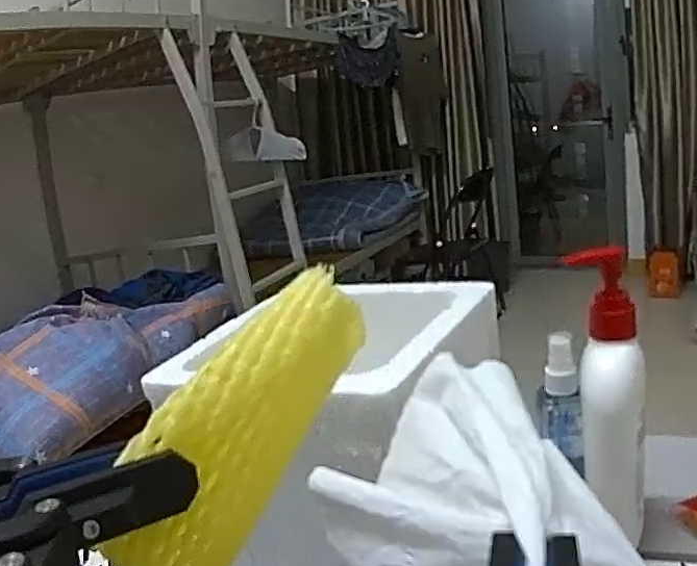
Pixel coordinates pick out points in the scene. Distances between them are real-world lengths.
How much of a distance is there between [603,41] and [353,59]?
1619 millimetres

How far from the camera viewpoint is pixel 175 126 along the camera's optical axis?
332.1 cm

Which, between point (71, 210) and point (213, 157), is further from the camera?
point (71, 210)

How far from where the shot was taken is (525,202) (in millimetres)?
4011

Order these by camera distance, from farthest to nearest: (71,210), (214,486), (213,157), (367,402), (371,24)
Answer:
1. (371,24)
2. (71,210)
3. (213,157)
4. (367,402)
5. (214,486)

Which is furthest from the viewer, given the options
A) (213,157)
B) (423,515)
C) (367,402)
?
(213,157)

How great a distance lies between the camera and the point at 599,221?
381.0 centimetres

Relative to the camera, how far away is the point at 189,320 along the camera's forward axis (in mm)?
1964

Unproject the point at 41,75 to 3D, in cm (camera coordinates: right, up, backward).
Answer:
(-121.8, 81.2, -216.3)

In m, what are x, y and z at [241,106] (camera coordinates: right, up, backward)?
(-0.387, 0.598, -2.110)

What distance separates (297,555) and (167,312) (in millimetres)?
1657

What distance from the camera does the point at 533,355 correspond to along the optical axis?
8.733 feet

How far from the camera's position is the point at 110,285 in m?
2.776

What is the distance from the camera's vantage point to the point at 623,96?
3.535 metres

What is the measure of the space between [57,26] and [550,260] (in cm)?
331.8

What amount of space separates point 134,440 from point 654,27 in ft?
12.570

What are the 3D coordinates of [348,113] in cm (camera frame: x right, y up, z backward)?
(-4.2, 112.0, -417.2)

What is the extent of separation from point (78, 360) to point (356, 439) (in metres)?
1.301

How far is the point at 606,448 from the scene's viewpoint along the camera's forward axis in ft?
1.095

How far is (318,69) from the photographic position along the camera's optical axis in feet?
13.402

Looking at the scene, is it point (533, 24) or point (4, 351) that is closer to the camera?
point (4, 351)

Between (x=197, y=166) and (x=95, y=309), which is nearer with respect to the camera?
(x=95, y=309)

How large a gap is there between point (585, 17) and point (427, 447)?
4.037m
